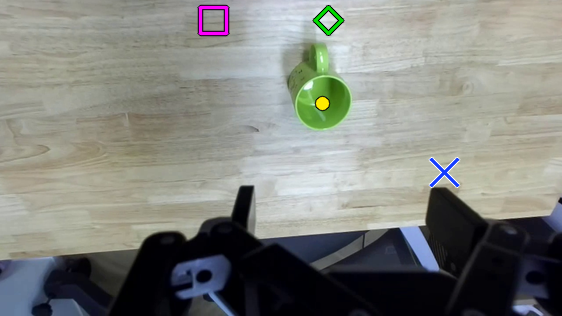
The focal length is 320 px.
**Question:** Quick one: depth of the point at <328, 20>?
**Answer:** ~50.2 cm.

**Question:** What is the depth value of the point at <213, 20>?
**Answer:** ~48.8 cm.

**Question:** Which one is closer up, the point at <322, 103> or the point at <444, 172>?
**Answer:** The point at <322, 103>.

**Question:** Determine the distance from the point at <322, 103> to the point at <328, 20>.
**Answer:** ~13.3 cm.

